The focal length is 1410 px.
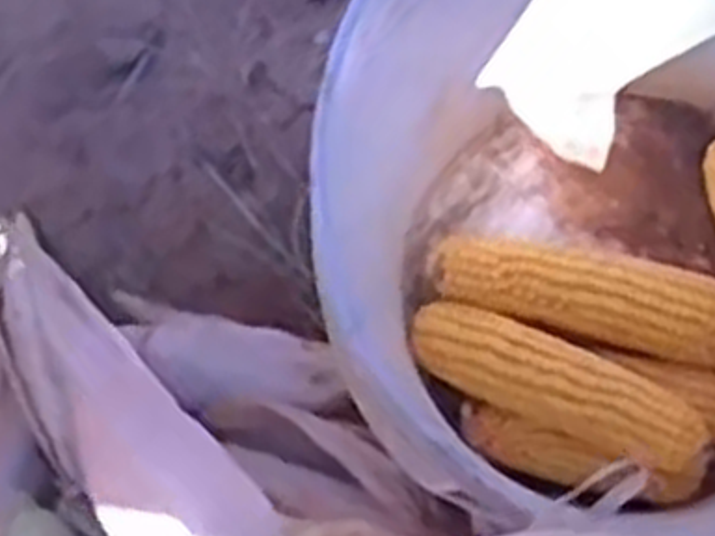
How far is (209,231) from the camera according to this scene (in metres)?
0.937

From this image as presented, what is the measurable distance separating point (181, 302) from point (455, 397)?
0.205 m

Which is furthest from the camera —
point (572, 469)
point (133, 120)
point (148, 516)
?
point (133, 120)

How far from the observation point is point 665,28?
2.570ft

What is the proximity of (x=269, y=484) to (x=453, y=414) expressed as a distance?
11.7cm

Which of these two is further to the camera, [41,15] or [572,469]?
[41,15]

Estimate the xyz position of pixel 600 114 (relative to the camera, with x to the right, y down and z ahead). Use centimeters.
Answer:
(15.4, -9.7, 88.3)

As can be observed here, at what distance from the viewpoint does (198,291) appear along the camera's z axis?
0.945 metres

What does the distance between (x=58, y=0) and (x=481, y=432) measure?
48.0cm

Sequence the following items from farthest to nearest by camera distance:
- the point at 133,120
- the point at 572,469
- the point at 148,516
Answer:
the point at 133,120 > the point at 572,469 > the point at 148,516

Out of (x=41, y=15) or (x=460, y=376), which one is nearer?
(x=460, y=376)

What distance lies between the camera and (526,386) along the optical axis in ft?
2.666

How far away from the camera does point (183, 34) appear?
1.022m

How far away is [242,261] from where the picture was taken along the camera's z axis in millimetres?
939

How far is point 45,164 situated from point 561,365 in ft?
1.326

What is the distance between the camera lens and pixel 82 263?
3.163 ft

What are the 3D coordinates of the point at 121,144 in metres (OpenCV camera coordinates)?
(-0.165, -0.087, 1.000)

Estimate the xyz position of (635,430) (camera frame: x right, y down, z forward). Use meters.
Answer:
(0.156, 0.091, 0.789)

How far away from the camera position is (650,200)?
0.894 meters

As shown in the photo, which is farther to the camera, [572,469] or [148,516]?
[572,469]

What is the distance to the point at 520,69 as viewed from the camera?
874 mm

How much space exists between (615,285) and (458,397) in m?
0.115

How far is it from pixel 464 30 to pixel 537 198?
0.228m
